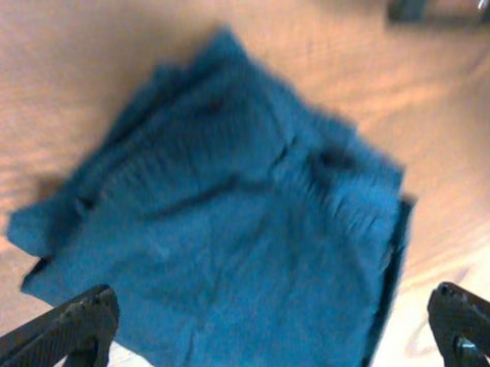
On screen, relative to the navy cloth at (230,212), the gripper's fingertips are lower.
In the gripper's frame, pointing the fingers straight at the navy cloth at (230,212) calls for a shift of 4 cm to the left and 8 cm down.
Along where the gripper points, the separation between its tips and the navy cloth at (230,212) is 18 cm.
